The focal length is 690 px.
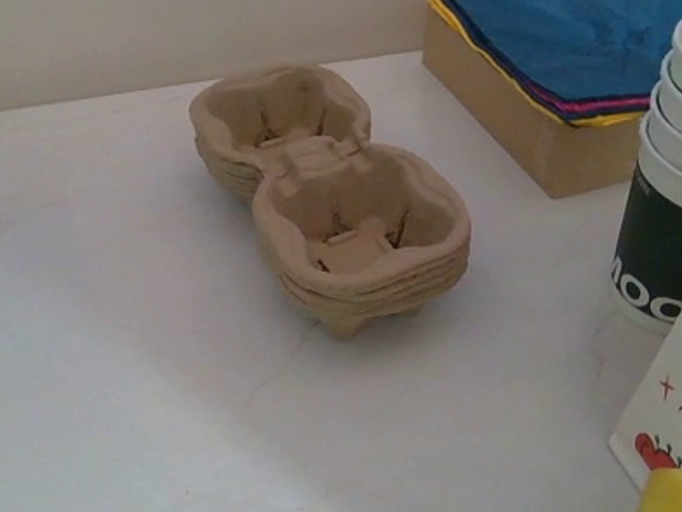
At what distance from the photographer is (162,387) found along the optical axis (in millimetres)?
366

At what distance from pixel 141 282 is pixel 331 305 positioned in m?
0.144

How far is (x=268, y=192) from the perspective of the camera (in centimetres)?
37.9

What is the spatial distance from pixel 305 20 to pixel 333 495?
0.436 m

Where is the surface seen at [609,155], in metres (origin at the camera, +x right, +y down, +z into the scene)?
(0.176, -0.066, 0.466)

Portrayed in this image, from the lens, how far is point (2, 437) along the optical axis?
1.119ft

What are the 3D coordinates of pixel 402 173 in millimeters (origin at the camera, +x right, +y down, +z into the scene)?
(34, -47, 394)

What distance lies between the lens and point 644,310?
0.390 m

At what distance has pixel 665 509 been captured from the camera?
92 mm

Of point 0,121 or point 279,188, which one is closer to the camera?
point 279,188

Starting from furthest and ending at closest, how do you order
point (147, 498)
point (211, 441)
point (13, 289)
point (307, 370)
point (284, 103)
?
point (284, 103), point (13, 289), point (307, 370), point (211, 441), point (147, 498)

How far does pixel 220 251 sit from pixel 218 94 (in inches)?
4.13

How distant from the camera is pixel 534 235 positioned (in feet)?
1.487

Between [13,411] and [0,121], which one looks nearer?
[13,411]

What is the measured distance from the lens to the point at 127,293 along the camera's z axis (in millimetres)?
415

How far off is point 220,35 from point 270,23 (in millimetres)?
46

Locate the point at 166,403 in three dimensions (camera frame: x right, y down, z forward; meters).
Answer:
(-0.094, 0.078, 0.359)

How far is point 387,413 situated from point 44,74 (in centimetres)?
43.6

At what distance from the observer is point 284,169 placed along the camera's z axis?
15.68 inches

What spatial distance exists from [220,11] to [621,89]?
0.334 m

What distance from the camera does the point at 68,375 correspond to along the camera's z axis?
0.371m

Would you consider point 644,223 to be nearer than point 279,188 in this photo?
Yes

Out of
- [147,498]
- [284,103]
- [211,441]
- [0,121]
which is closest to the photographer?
[147,498]
